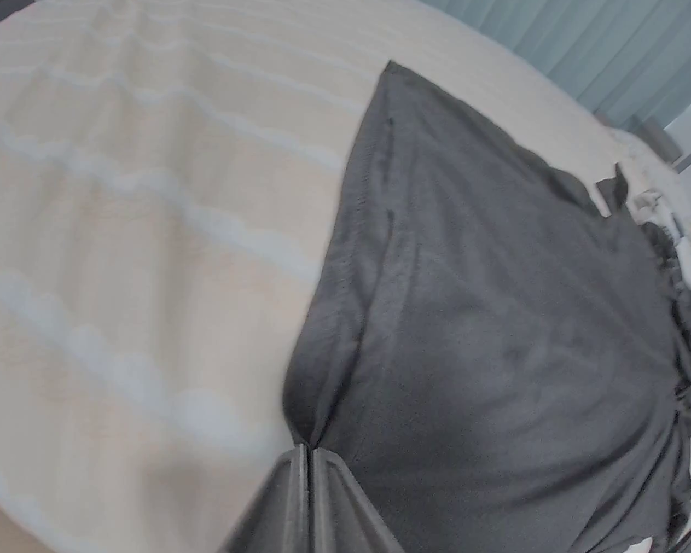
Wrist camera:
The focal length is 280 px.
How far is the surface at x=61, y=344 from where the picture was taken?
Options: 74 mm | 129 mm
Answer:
74 mm
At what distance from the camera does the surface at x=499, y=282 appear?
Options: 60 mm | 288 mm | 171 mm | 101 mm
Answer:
171 mm
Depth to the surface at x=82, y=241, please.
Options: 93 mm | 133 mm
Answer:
93 mm
